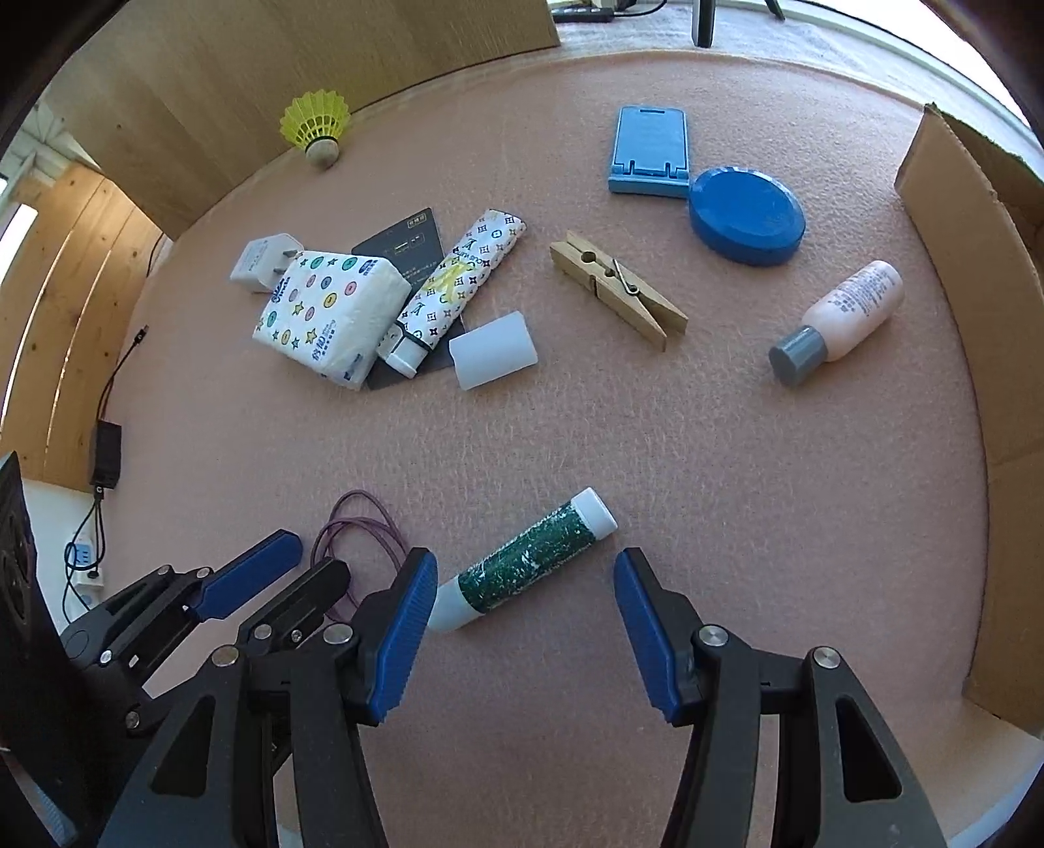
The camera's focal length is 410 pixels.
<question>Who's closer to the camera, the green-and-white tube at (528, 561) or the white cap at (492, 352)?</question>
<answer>green-and-white tube</answer>
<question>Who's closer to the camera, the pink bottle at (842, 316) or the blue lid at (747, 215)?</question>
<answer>pink bottle</answer>
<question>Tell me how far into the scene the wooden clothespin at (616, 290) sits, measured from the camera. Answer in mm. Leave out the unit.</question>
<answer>141</answer>
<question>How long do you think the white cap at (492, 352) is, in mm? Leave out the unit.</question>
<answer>32</answer>
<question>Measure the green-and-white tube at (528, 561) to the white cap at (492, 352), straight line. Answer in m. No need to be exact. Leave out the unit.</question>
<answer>0.08</answer>
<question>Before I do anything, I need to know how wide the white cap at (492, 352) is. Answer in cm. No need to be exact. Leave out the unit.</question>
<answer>2</answer>
